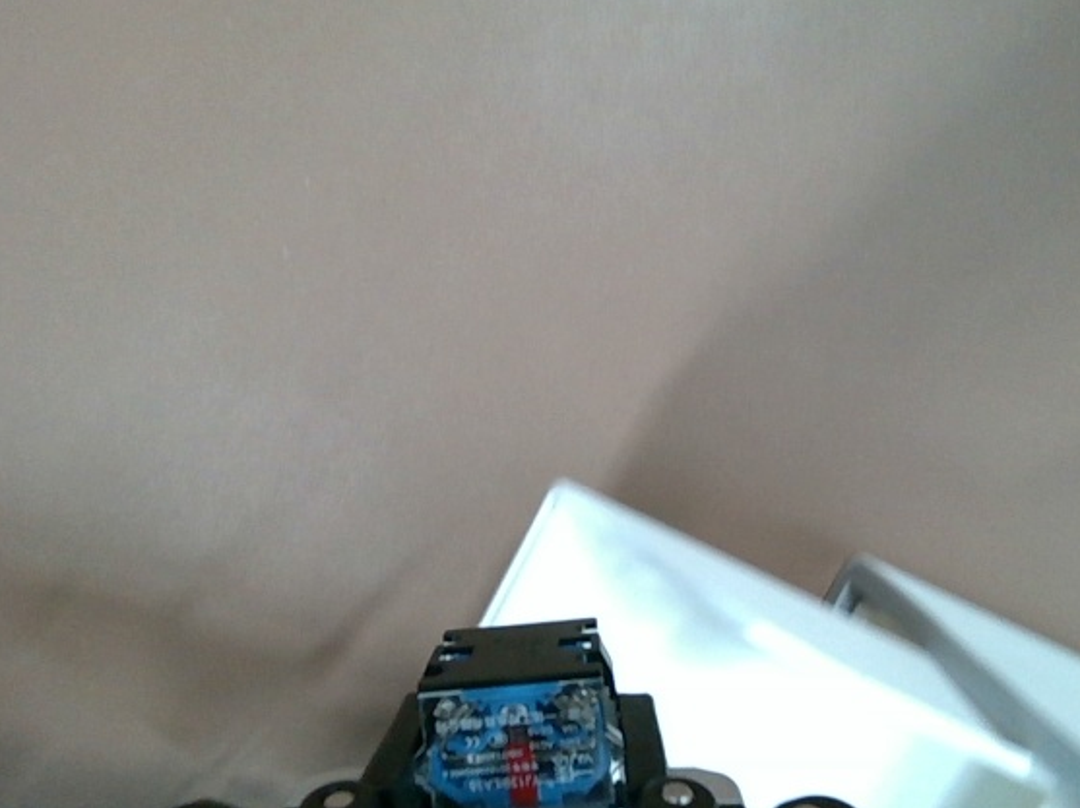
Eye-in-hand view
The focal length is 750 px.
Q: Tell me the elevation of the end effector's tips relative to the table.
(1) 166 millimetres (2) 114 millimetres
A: (1) 166 millimetres
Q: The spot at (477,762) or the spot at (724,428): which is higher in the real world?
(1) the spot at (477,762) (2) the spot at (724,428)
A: (1) the spot at (477,762)
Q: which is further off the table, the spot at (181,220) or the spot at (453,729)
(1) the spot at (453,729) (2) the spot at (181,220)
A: (1) the spot at (453,729)
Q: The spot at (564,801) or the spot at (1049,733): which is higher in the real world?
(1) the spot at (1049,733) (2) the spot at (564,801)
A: (2) the spot at (564,801)
